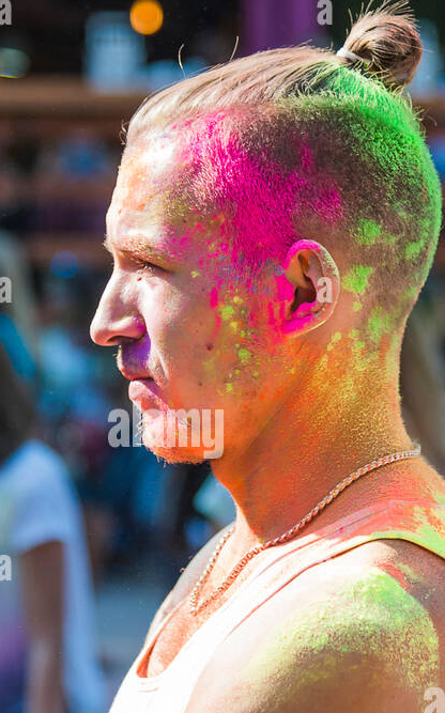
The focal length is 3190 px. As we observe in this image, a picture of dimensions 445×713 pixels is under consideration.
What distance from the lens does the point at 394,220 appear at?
2.71 metres

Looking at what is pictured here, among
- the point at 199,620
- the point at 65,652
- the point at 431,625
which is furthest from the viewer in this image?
the point at 65,652

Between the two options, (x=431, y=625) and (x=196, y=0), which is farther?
(x=196, y=0)

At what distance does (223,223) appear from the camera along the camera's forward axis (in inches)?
104

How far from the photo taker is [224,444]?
2771mm

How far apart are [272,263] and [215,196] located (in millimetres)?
73

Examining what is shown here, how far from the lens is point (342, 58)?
283cm

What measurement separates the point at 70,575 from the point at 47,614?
146mm

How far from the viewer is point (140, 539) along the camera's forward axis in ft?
41.3

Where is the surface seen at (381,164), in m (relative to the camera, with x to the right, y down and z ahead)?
(0.13, -0.16, 2.69)

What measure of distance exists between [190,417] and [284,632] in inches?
12.9

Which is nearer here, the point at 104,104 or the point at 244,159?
the point at 244,159

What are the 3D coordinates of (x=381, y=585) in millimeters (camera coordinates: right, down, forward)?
(123, 177, 2472)

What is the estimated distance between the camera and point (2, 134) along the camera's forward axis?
47.5 ft

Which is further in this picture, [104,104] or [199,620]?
[104,104]

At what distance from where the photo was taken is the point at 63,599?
22.8ft

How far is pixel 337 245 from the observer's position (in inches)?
105

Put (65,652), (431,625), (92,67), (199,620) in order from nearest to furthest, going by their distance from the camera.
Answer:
(431,625) < (199,620) < (65,652) < (92,67)

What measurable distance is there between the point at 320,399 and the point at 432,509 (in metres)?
0.14

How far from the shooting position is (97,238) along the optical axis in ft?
47.8

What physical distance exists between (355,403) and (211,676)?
1.23 feet

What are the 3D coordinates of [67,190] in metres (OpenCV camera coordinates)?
(-0.70, -0.75, 14.46)

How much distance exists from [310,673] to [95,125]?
11697mm
